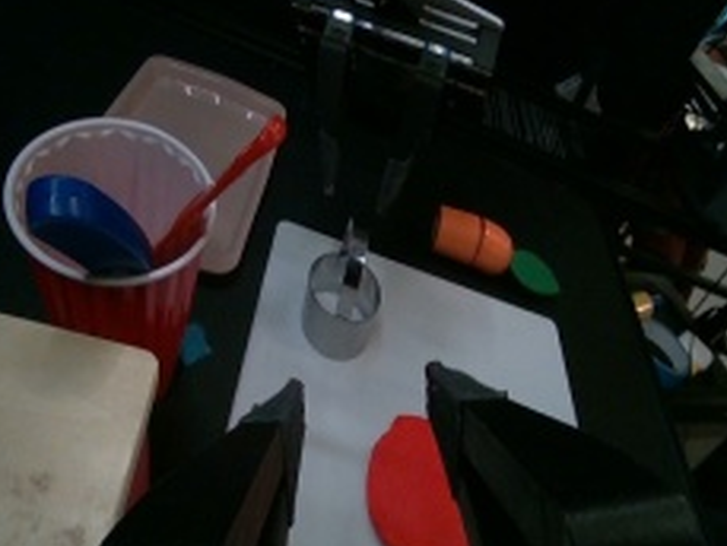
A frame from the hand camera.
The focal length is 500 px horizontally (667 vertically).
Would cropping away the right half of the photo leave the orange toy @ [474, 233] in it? No
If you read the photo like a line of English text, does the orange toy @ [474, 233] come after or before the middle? After
